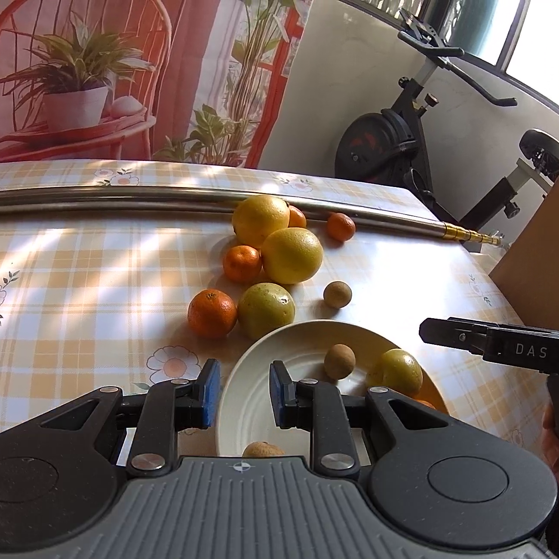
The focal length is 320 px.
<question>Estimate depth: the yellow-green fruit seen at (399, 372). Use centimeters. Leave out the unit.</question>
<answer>21.7</answer>
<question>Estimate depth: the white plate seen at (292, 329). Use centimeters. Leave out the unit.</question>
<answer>24.3</answer>
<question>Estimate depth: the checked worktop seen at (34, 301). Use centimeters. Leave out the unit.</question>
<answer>23.0</answer>
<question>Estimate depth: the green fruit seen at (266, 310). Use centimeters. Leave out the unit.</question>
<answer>24.2</answer>
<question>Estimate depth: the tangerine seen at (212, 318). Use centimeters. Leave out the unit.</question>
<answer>23.4</answer>
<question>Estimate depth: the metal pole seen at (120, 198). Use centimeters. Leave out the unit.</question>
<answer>32.0</answer>
